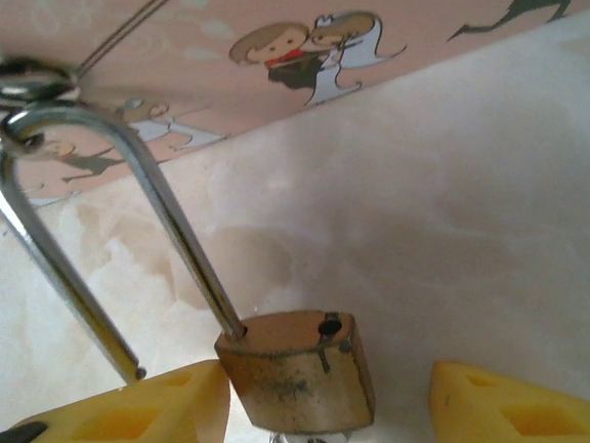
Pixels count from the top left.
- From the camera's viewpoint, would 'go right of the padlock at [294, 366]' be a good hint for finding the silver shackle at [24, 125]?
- no
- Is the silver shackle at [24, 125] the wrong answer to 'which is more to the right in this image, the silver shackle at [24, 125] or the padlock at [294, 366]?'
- yes
